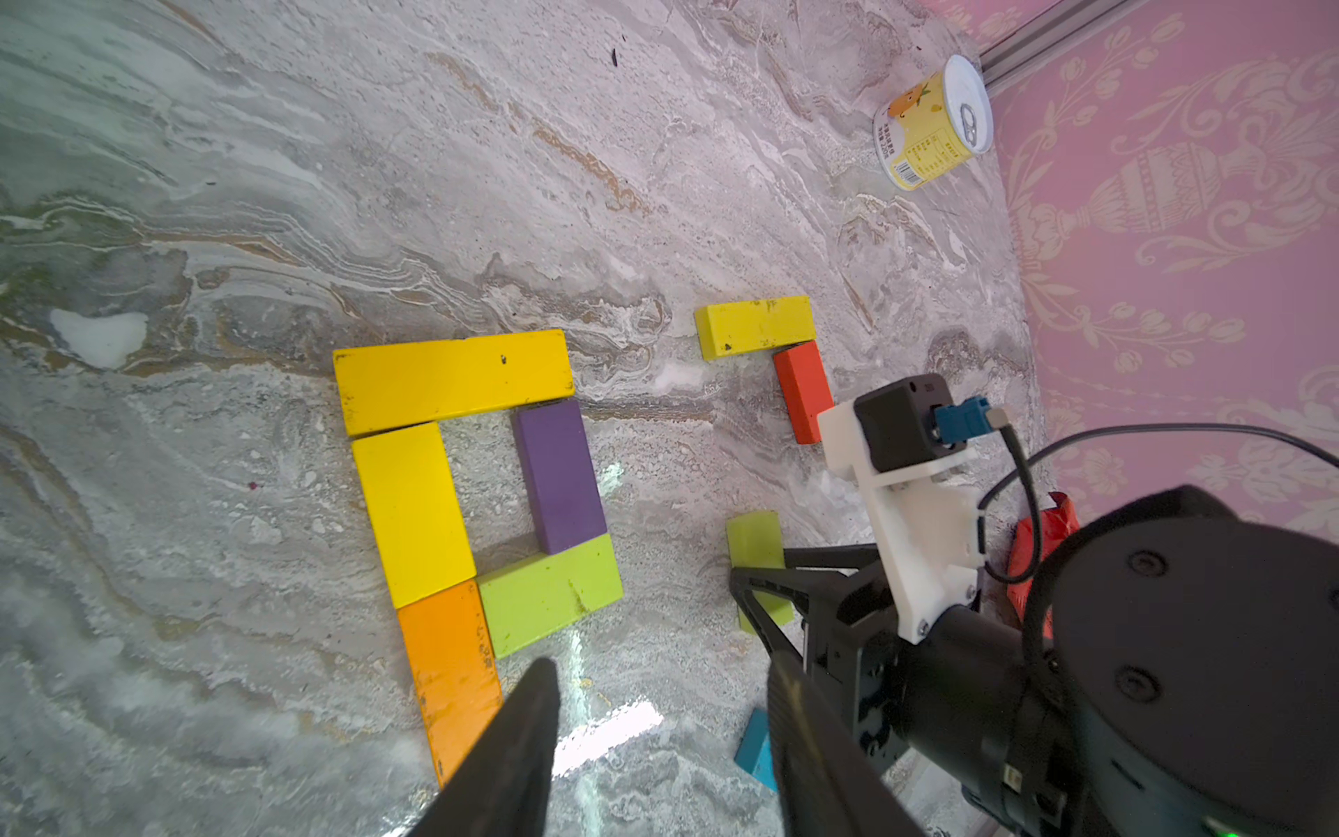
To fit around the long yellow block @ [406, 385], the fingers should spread 3 centimeters.
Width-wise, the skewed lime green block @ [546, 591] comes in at 3 centimeters.
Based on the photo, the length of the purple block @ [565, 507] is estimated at 6 centimeters.
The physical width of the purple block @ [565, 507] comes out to 3 centimeters.
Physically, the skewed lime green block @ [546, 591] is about 6 centimeters in length.
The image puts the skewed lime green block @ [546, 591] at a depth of 20 centimeters.
